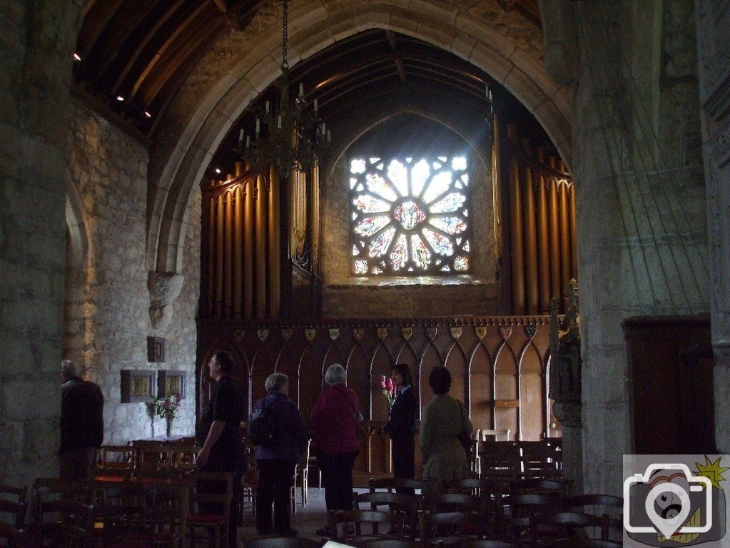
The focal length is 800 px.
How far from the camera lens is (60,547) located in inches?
151

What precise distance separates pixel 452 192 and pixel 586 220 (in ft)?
26.9

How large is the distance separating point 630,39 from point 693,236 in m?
1.27

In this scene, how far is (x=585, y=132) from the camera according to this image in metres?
5.11

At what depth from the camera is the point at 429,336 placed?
9992 mm

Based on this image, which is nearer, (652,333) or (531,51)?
(652,333)

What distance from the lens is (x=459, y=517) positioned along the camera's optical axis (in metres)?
3.25

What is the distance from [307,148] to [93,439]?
10.7 ft

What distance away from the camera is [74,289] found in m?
7.58

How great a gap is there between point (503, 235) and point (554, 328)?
4.78 meters

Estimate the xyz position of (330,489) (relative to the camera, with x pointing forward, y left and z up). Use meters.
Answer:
(5.37, 0.23, -1.45)

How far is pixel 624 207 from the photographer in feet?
15.5

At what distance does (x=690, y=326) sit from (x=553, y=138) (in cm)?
446

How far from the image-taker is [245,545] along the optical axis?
9.10ft

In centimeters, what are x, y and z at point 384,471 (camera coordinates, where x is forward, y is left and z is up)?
(944, -24, -233)

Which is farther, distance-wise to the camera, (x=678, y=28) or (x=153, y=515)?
(x=678, y=28)

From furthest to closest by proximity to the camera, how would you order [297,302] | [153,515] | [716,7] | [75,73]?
1. [297,302]
2. [75,73]
3. [153,515]
4. [716,7]

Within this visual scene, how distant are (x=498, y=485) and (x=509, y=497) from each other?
0.77m

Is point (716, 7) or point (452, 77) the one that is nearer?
point (716, 7)

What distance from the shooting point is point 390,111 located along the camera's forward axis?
13.0 metres

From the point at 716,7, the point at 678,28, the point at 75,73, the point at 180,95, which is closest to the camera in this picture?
the point at 716,7

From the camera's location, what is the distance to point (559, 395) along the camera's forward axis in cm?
556

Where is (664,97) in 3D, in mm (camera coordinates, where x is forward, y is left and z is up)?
(4672, -1755, 1034)
